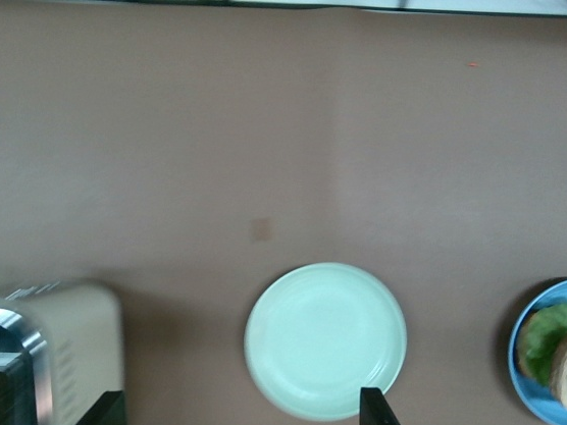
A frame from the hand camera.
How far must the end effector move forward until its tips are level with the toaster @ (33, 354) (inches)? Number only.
6.8
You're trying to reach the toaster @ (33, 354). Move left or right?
left
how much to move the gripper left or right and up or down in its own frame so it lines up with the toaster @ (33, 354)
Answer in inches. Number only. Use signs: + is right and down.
(-7.8, 1.8)
